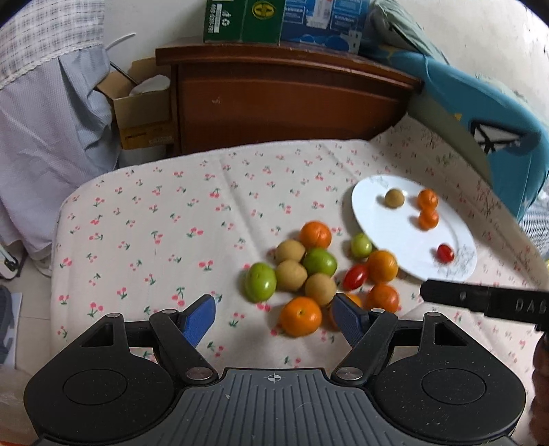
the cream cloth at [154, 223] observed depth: 0.27 meters
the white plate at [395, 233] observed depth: 0.30 meters
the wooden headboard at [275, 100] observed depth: 0.39 meters
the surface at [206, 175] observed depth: 0.33 meters
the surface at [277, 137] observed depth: 0.45 meters
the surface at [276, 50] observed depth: 0.31 meters
